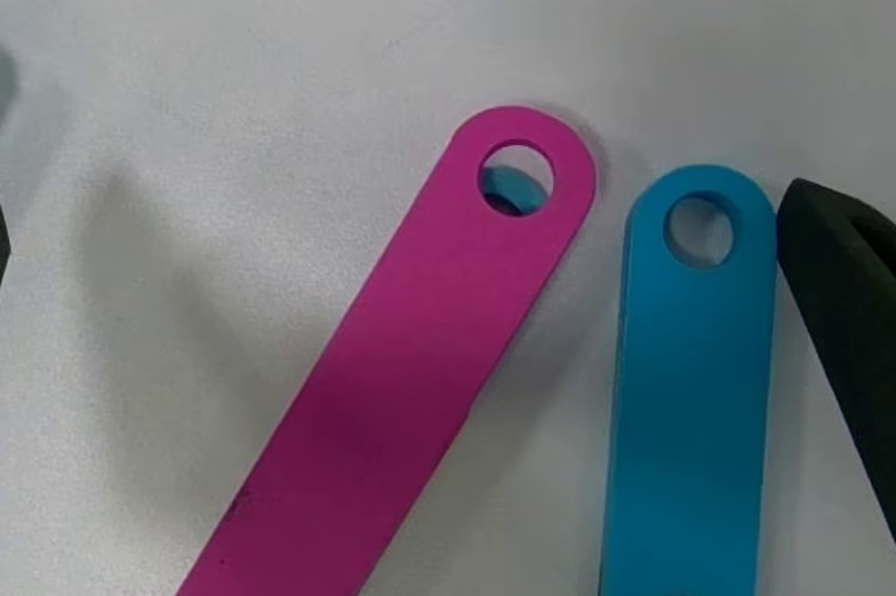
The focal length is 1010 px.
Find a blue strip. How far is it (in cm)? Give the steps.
Position in the image: (683, 434)
Edge pixels: (608, 474), (763, 485)
Apparent size = sqrt((763 - 608)^2 + (485 - 474)^2) = 155 px
Actual size ≈ 1.9 cm
Depth = focal length * actual size / apparent size = 1010 * 1.9 / 155 = 12.4 cm
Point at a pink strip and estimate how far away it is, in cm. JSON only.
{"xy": [339, 453], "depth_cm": 12.8}
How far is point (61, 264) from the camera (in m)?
0.149
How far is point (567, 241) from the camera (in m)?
0.125
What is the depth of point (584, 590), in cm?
13.2
